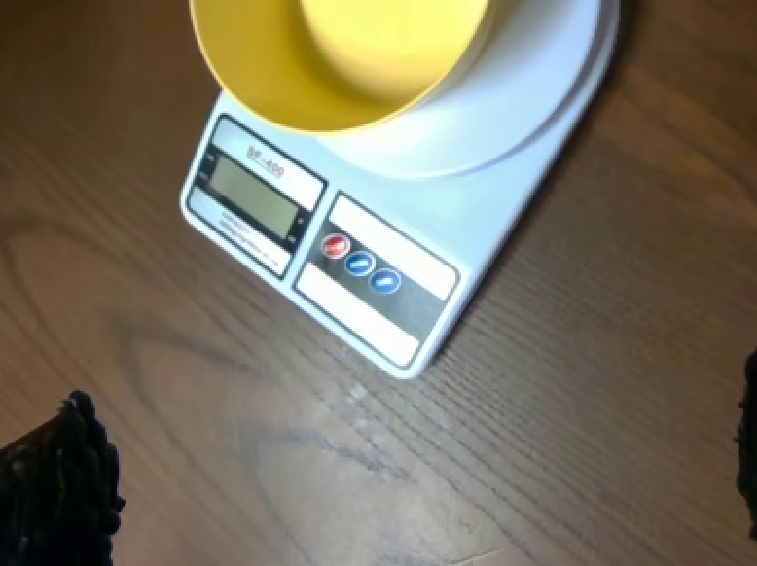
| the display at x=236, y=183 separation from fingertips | 231 mm |
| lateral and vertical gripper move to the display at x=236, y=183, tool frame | left 83 mm, down 43 mm |
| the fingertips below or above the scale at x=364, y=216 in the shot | below |
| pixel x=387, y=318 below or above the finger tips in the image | above |
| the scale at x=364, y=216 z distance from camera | 280 mm |
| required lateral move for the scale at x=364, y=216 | left |
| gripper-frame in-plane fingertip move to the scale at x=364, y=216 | left 19 mm, down 47 mm |
